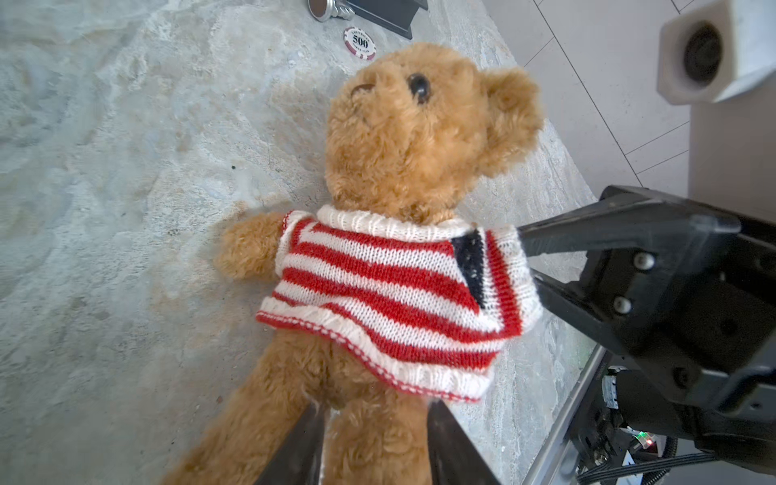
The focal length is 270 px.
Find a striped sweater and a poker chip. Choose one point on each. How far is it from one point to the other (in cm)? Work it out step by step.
Striped sweater: at (378, 285), depth ≈ 13.5 cm
Poker chip: at (359, 43), depth ≈ 31.7 cm
Offset in the image plane ≈ 25.0 cm
Depth offset = 31.7 - 13.5 = 18.2 cm
Total distance = sqrt(offset in the image plane^2 + depth offset^2) = sqrt(25.0^2 + 18.2^2) = 30.9 cm
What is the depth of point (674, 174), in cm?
45.1
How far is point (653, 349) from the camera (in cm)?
12.2
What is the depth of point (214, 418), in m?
0.168
